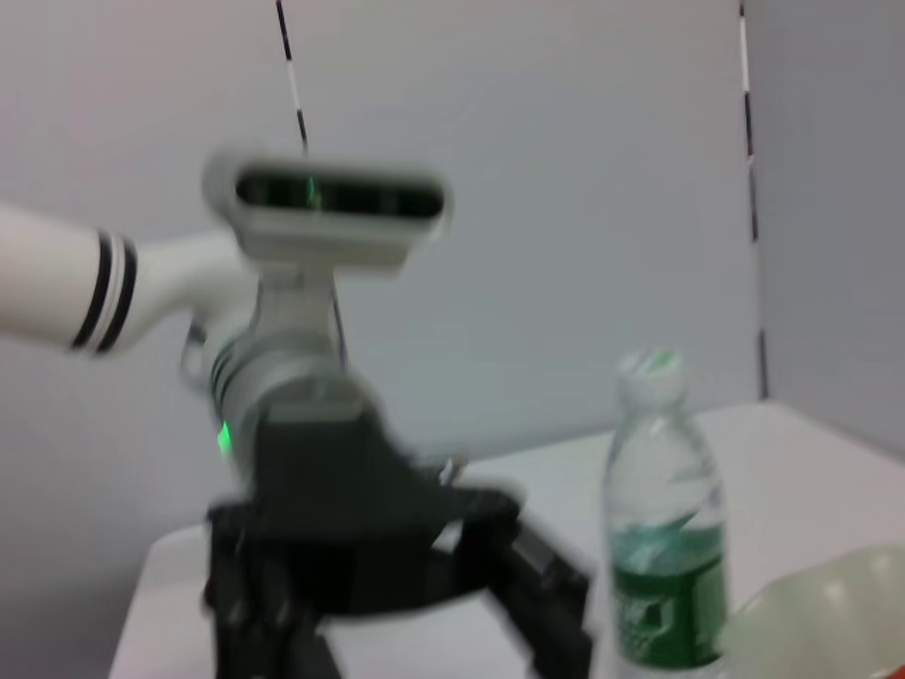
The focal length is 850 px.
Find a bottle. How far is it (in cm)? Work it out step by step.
Location: (661, 481)
Endpoints: (605, 515), (721, 513)
Size in the image = √((721 − 605)² + (515 − 513)²) = 116 px
Physical size ≈ 5.6 cm
Distance = focal length × physical size / size in the image = 850 × 5.6 / 116 = 41.0 cm
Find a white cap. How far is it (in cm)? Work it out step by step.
Location: (652, 374)
Endpoints: (618, 381), (684, 375)
Size in the image = √((684 − 618)² + (381 − 375)²) = 66 px
Physical size ≈ 3.2 cm
Distance = focal length × physical size / size in the image = 850 × 3.2 / 66 = 41.2 cm
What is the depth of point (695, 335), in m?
0.847
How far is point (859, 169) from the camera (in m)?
0.680
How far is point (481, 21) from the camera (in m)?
0.742
